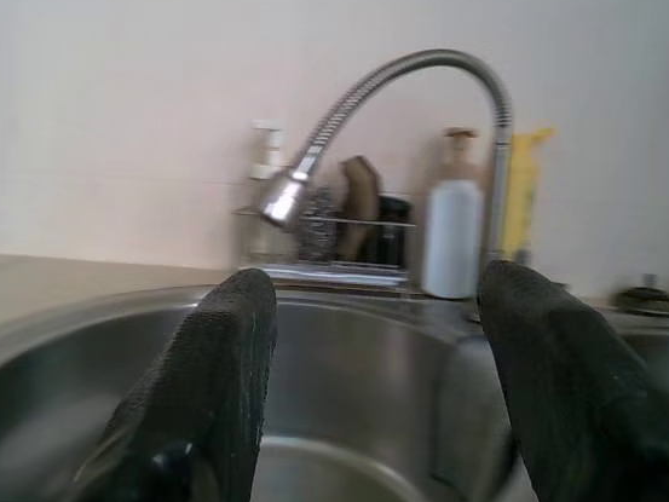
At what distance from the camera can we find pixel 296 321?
52.2 centimetres

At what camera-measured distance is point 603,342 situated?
0.064 metres

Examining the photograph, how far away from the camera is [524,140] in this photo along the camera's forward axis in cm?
55.2

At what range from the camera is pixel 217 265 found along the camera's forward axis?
63.1 centimetres

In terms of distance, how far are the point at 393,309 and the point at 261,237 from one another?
0.585 feet

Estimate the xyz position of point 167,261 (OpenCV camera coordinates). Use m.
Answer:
(-0.217, 0.014, 0.639)

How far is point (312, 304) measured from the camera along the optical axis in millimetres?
525

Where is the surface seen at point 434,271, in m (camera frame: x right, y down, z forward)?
(0.112, 0.023, 0.548)

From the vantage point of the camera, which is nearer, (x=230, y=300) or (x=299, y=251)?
(x=230, y=300)

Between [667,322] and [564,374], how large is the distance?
1.877ft

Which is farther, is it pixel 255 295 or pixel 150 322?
pixel 150 322

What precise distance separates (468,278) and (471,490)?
223 mm

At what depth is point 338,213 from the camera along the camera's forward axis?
1.809 feet

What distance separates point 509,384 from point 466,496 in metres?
0.364

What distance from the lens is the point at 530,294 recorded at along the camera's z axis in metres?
0.083

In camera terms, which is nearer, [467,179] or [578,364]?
[578,364]

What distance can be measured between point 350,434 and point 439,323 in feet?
0.484

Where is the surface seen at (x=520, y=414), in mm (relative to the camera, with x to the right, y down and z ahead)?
(31, 27, 80)

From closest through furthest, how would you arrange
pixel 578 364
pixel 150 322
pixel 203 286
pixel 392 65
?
pixel 578 364, pixel 392 65, pixel 150 322, pixel 203 286

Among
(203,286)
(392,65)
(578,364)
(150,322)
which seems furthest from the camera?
(203,286)

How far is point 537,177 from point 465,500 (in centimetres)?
36.1

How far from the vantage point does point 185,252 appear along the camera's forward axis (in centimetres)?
63.3

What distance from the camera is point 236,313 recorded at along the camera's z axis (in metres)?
0.072
